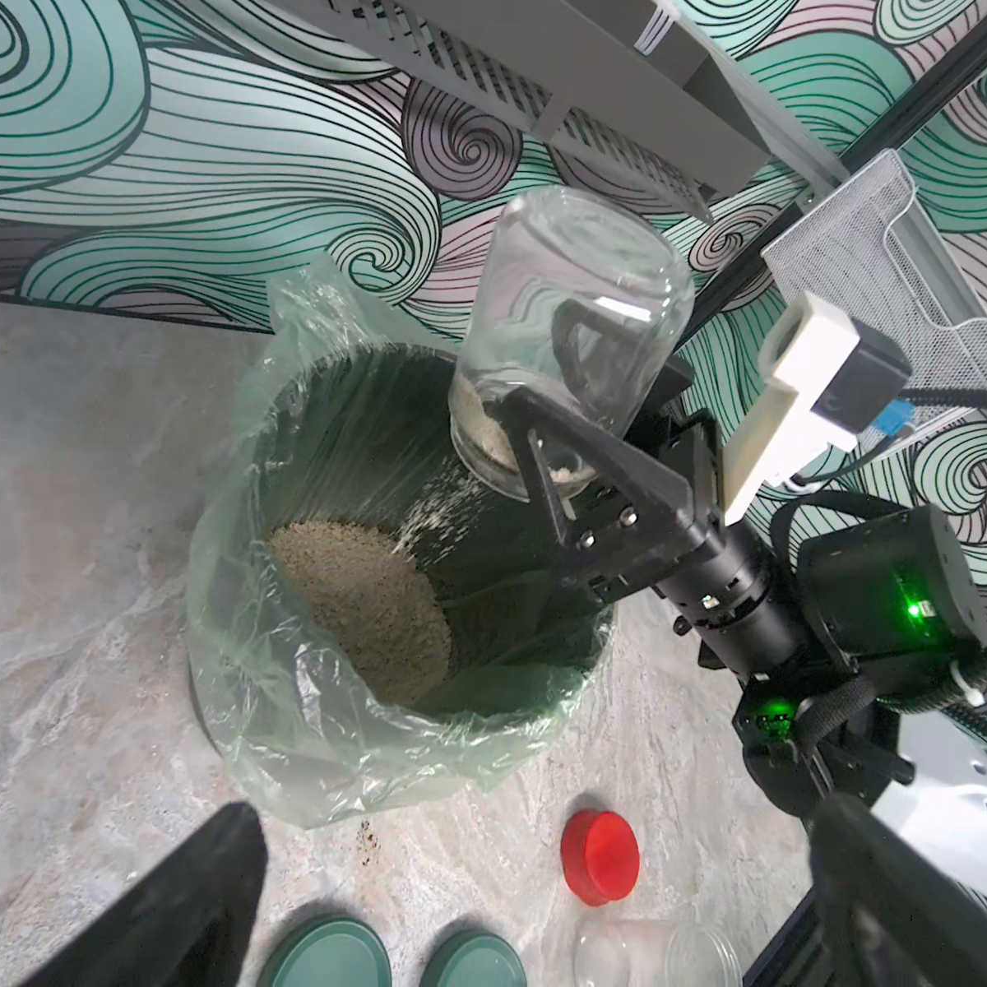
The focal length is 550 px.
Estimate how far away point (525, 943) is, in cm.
44.6
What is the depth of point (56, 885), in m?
0.313
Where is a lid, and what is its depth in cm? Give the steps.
Location: (330, 954)
Edge pixels: (274, 951), (385, 951)
Size in pixels = 385 − 274 = 111 px
Physical size ≈ 7.1 cm
Distance = focal length × physical size ÷ size in pixels = 550 × 7.1 ÷ 111 = 35.2 cm
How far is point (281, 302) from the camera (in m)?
0.271
